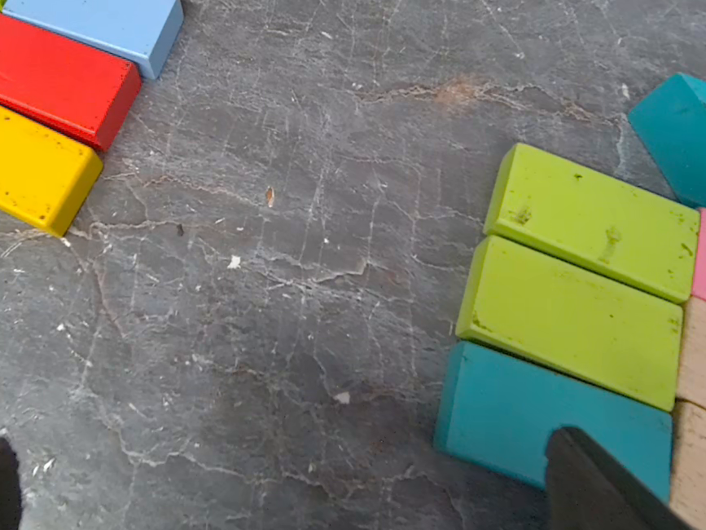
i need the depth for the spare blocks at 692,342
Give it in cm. 18.4
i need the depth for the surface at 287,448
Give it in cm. 17.3
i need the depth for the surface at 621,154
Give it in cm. 21.3
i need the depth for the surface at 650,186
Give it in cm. 21.2
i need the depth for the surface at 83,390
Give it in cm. 16.7
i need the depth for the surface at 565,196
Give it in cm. 18.9
